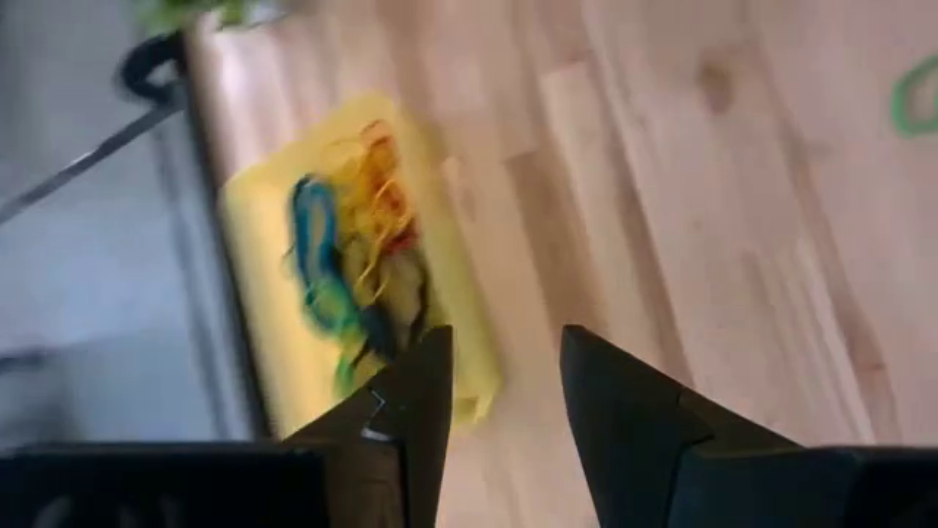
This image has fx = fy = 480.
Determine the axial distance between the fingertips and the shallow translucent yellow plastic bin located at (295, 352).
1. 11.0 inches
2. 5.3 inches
1
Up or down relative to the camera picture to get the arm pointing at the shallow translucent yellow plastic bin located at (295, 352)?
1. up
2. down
2
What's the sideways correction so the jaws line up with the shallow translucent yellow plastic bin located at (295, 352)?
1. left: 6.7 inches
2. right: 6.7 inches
1
